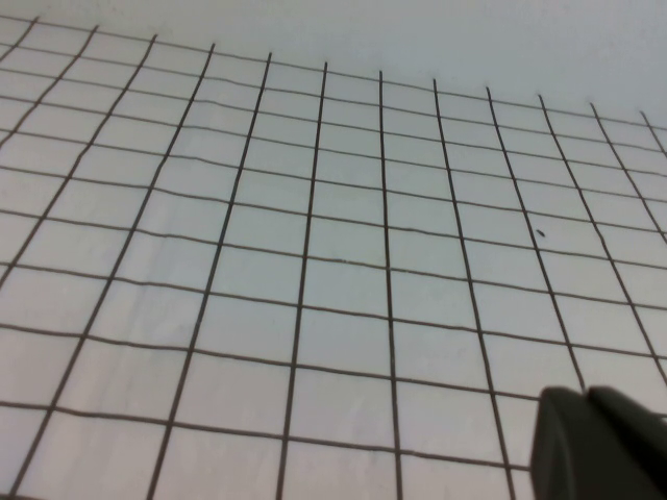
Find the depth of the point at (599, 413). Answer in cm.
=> About 10.0 centimeters from the camera.
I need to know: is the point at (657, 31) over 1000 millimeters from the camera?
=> Nope
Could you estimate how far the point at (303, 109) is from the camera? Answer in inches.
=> Approximately 20.7 inches.
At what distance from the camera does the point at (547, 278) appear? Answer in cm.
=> It's 42.1 centimeters away.
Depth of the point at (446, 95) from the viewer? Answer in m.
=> Maybe 0.589 meters.
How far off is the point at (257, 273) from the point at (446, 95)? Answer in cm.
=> Around 30.8 centimeters, point to point.
